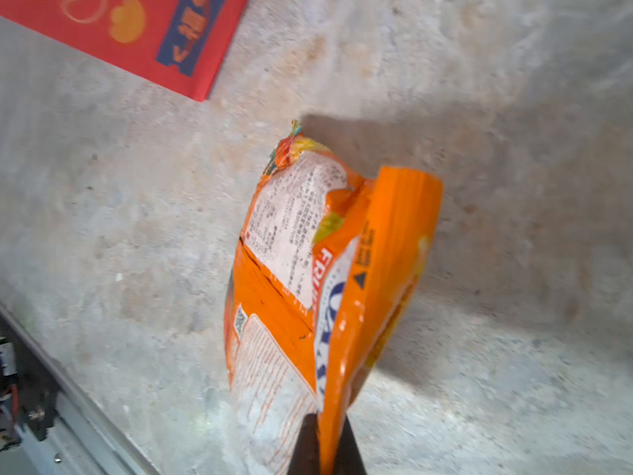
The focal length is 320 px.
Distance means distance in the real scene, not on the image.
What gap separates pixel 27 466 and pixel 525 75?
0.611 meters

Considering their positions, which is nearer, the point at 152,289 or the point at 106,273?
the point at 152,289

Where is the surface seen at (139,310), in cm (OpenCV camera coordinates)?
(-15.1, 5.8, 28.2)

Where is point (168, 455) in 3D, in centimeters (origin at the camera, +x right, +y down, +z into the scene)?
(-12.1, 16.7, 27.1)

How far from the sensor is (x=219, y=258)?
23.1 centimetres

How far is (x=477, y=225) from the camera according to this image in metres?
0.146

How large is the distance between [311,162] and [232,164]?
0.100 m

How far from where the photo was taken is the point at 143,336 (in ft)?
0.922

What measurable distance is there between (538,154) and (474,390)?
10.3 centimetres

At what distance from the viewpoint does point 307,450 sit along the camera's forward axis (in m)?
0.077

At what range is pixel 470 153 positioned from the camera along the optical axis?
0.146 meters

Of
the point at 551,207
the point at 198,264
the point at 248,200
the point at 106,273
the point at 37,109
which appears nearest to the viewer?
the point at 551,207

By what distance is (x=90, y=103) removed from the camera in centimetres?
30.6

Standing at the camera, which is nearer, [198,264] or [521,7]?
[521,7]

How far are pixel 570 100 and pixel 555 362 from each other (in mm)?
101

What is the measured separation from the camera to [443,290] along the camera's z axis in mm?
155

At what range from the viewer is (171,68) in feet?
0.648

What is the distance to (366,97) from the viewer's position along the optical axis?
171mm

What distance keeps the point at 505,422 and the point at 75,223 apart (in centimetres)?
38.4

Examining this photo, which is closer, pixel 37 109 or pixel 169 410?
pixel 169 410

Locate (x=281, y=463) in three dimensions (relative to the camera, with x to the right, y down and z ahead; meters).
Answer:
(-0.013, 0.081, 0.126)

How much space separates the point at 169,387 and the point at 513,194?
10.80 inches

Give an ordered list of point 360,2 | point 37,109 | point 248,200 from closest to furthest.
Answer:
point 360,2 → point 248,200 → point 37,109
